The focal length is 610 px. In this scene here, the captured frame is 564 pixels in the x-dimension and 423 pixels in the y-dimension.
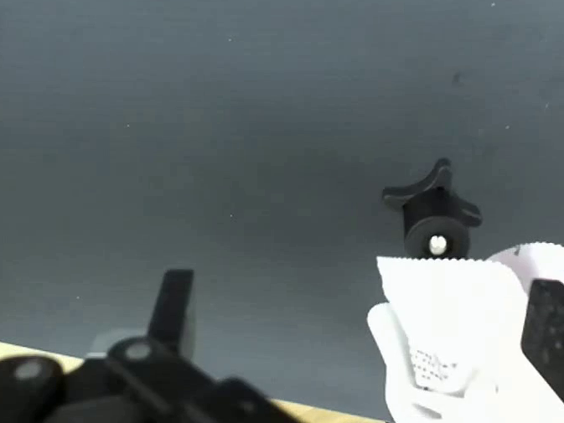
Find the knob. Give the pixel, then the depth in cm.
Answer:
[435,214], 24.8 cm

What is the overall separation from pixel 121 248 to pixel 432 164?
0.918 ft

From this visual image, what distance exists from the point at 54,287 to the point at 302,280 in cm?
24.3

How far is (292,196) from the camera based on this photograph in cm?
50.9

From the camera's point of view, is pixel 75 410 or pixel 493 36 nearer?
pixel 75 410

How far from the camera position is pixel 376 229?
1.683ft

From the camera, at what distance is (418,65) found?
0.451 meters

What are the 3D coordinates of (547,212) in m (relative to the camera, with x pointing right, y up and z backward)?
(0.205, -0.001, -0.489)

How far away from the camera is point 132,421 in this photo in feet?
0.365

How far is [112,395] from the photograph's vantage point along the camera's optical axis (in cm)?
10.8

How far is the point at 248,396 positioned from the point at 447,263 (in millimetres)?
169

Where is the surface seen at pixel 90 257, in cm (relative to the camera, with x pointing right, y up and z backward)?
(-17.9, -4.3, -56.1)

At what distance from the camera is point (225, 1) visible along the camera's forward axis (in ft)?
1.466

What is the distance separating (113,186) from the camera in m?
0.525

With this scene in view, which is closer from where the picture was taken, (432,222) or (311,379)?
(432,222)

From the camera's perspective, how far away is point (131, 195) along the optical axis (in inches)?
20.77

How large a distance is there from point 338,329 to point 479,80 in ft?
0.811

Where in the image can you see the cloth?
(457, 306)
